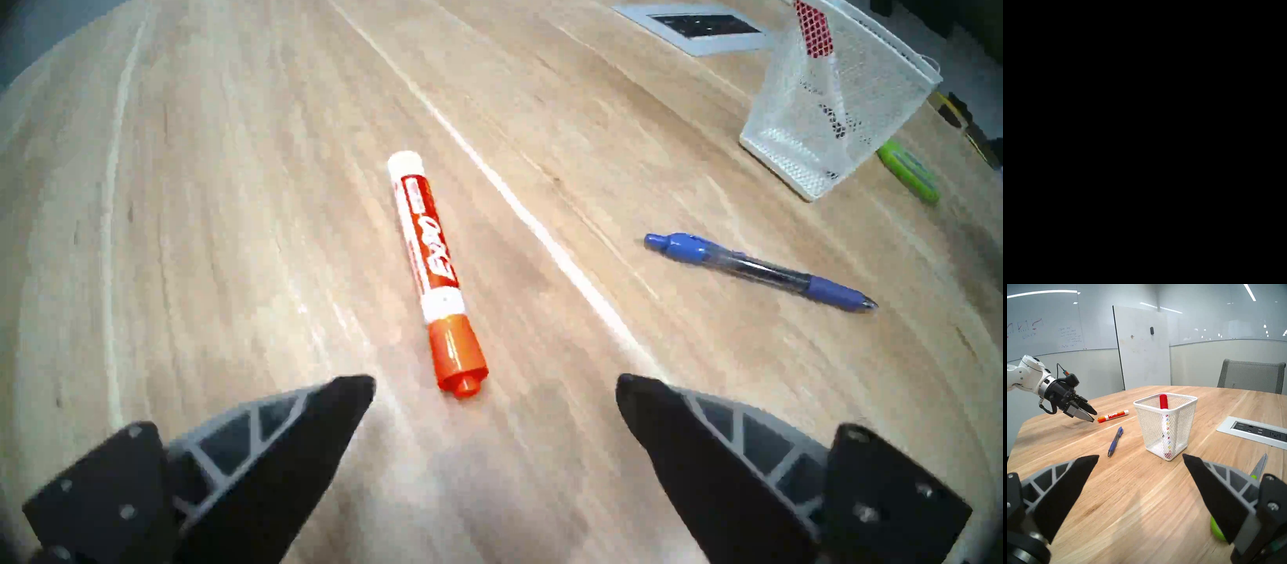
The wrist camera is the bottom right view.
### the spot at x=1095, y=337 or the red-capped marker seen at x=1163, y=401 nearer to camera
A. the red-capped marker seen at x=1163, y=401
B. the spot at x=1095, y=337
A. the red-capped marker seen at x=1163, y=401

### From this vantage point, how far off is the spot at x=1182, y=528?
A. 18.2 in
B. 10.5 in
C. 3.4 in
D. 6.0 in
D. 6.0 in

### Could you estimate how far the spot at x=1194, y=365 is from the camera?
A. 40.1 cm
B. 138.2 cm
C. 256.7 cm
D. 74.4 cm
C. 256.7 cm

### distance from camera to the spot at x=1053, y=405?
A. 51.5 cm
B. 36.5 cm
B. 36.5 cm

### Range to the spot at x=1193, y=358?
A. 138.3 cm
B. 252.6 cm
B. 252.6 cm

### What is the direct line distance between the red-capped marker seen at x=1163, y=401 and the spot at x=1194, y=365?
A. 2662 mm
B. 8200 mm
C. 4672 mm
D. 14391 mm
A. 2662 mm

